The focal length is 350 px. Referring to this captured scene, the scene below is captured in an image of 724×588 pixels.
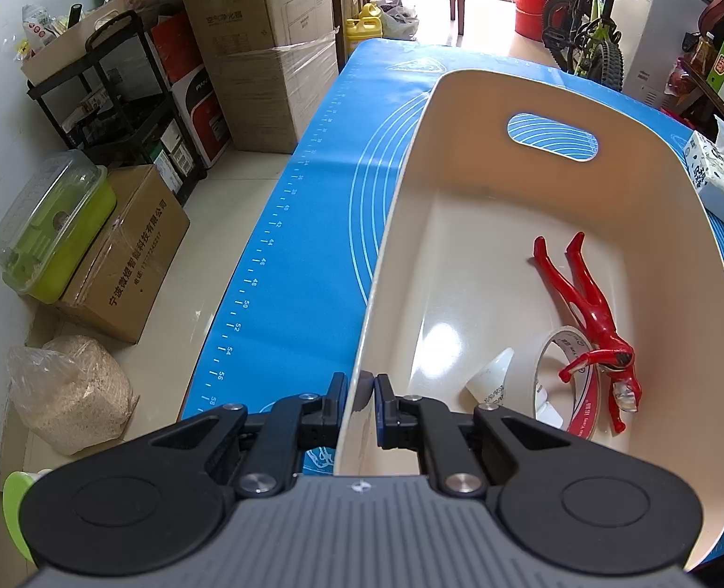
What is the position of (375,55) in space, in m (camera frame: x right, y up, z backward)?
(0.021, 0.375, -0.456)

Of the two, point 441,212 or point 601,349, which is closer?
point 601,349

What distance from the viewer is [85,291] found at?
22.18 inches

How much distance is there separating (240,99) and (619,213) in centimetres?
98.0

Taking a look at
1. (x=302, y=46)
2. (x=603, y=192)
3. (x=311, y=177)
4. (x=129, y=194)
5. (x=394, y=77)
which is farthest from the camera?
(x=302, y=46)

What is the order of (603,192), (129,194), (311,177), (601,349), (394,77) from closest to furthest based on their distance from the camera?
1. (601,349)
2. (603,192)
3. (311,177)
4. (394,77)
5. (129,194)

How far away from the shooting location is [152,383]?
2.277ft

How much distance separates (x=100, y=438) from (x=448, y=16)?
2.551 m

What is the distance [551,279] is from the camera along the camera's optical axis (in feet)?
0.827

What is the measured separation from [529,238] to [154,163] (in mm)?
915

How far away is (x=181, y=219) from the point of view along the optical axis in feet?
2.802

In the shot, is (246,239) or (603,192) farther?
(246,239)

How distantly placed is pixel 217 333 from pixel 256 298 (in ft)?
0.138

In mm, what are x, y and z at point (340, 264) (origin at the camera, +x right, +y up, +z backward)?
(-17, 24, -279)

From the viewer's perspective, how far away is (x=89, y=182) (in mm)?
569

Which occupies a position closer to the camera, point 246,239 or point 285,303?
point 285,303

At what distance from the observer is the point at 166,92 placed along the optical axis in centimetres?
71.8

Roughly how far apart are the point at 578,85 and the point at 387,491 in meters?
0.634

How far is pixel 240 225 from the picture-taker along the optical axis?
891 millimetres

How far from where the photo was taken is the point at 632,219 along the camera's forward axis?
9.21 inches

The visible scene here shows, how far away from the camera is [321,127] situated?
0.369 m

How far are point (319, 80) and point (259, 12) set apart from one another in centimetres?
36.7

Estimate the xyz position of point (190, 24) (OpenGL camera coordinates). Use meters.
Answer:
(-0.462, 0.730, -0.647)
